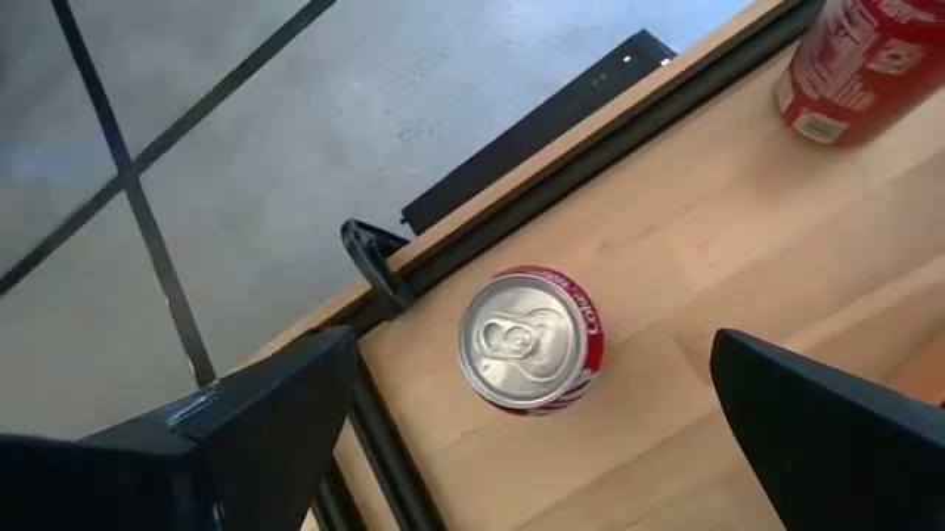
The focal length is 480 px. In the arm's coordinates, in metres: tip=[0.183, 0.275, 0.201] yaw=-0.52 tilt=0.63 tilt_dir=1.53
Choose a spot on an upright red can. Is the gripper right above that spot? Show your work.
Upright red can: at (530, 339)
Spot straight below the gripper: (571, 359)
Gap right in the image ≈ -0.016 m
Gap up in the image ≈ 0.008 m
Image right, in the arm's axes = (cos(yaw), sin(yaw)) = (cos(-0.52), sin(-0.52)) = (0.868, -0.497)
Image up, in the arm's axes = (-sin(yaw), cos(yaw)) = (0.497, 0.868)
Move = gap right · image right + gap up · image up = -0.016 · (0.868, -0.497) + 0.008 · (0.497, 0.868) = (-0.010, 0.015) m
Target = tip + move = (0.183, 0.275) + (-0.010, 0.015) = (0.173, 0.290) m
Distance to move = √((-0.010)² + 0.015²) = 0.018 m
Lined up (within 0.02 m)? 0.018 < 0.02, so yes
